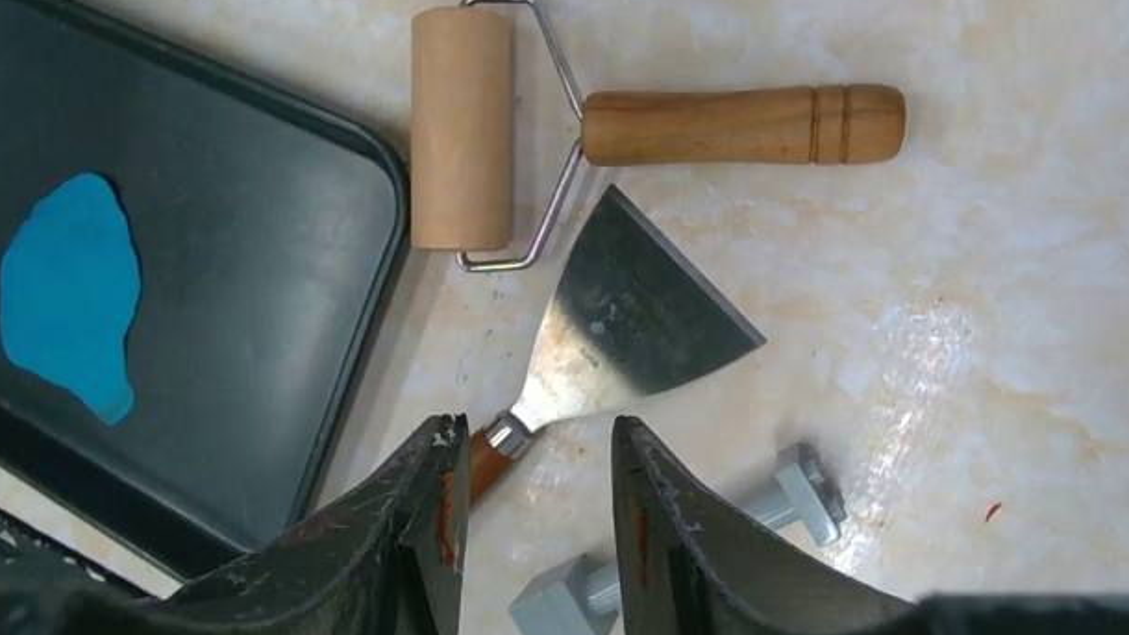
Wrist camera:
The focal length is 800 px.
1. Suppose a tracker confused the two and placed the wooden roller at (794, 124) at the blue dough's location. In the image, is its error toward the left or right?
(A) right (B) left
(B)
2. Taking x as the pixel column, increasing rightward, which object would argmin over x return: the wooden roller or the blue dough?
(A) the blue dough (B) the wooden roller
(A)
